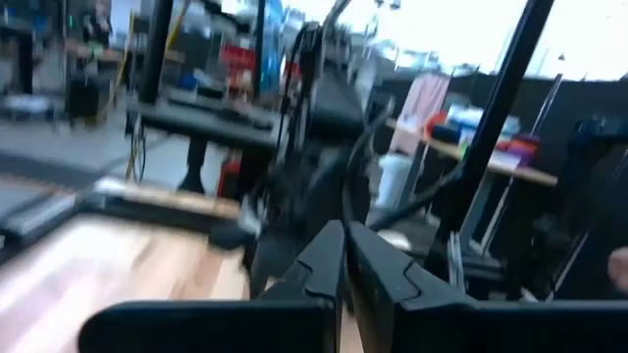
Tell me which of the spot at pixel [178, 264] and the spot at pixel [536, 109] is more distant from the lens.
the spot at pixel [536, 109]

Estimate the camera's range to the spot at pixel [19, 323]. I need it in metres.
around 0.35 m

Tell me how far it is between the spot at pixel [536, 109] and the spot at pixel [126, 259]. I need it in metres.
around 3.20 m

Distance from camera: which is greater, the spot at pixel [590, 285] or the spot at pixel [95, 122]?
the spot at pixel [95, 122]

